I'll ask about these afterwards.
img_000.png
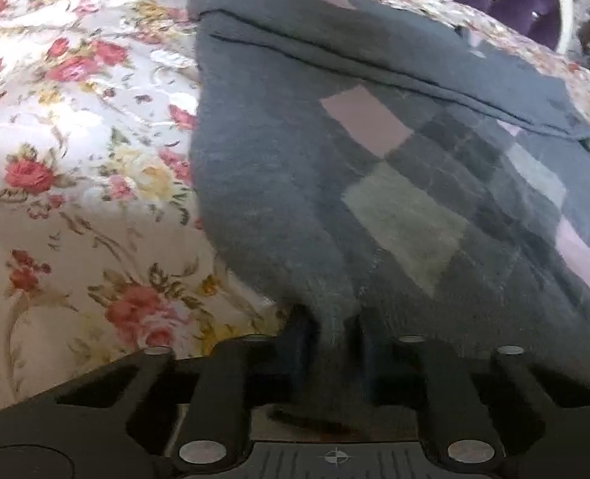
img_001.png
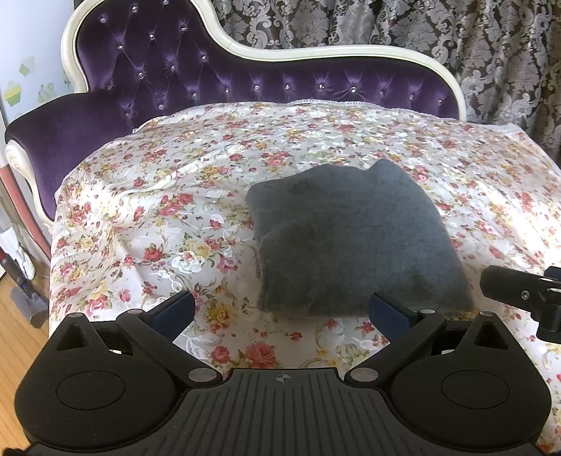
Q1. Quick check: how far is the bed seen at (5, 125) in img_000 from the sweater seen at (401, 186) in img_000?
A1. 7.7 inches

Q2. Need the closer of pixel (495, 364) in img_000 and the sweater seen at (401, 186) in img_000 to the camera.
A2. pixel (495, 364) in img_000

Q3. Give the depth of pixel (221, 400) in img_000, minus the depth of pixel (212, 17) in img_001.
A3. -22.3 inches

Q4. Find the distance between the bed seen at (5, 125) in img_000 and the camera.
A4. 6.5 inches

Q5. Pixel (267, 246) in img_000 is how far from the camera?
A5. 6.5 inches

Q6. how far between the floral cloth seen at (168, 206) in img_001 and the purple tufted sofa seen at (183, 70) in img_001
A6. 23.2 inches

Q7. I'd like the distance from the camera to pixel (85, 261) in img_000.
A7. 5.5 inches

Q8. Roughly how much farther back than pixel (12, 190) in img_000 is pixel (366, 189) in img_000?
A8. 2.9 inches

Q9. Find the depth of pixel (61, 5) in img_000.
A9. 10.7 inches

